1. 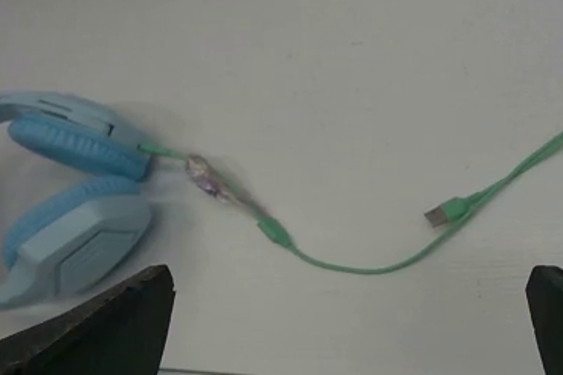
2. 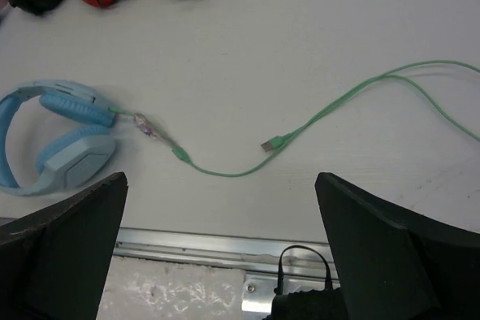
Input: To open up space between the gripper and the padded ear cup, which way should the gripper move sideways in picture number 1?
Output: Right.
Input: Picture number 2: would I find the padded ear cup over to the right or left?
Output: Left.
